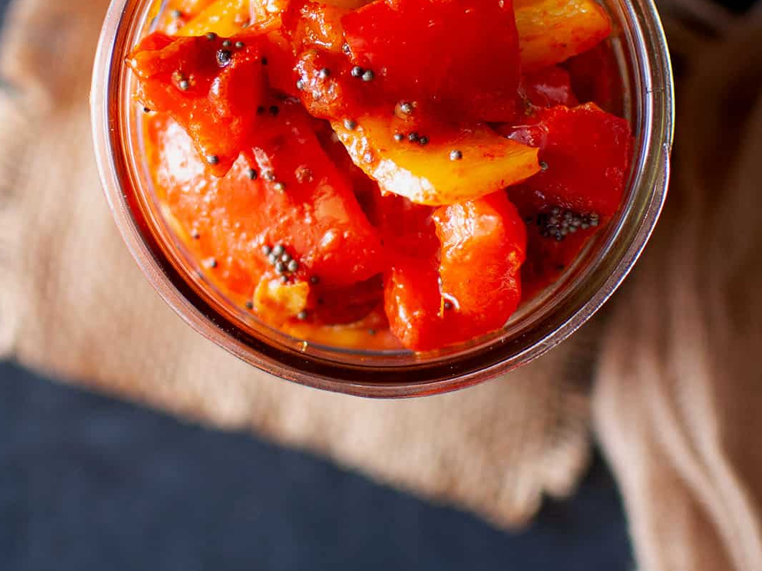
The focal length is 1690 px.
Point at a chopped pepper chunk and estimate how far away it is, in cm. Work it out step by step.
Location: (269, 205)
Edges: (152, 151), (380, 260)
Apparent span = √((380 − 152)² + (260 − 151)²) = 253 px
Physical span ≈ 3.6 cm
Depth = focal length × physical span ÷ apparent span = 1690 × 3.6 ÷ 253 = 24.0 cm
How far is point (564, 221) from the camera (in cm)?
24.1
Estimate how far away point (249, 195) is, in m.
0.240
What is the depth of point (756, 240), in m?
0.320
